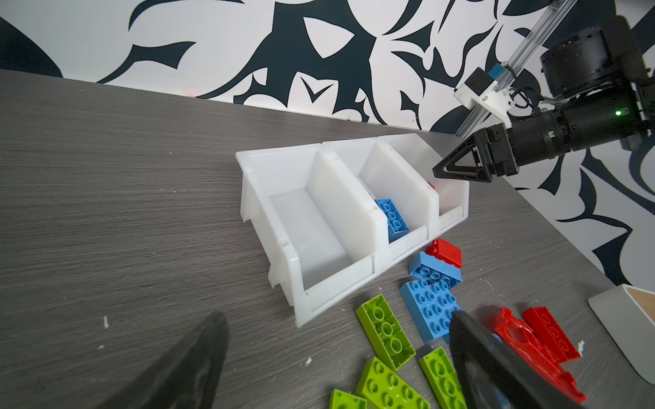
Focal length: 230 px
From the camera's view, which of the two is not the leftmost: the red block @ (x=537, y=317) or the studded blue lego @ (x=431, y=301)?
the red block

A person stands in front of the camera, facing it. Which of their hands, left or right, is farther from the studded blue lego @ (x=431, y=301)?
right

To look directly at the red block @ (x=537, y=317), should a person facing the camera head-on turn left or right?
left

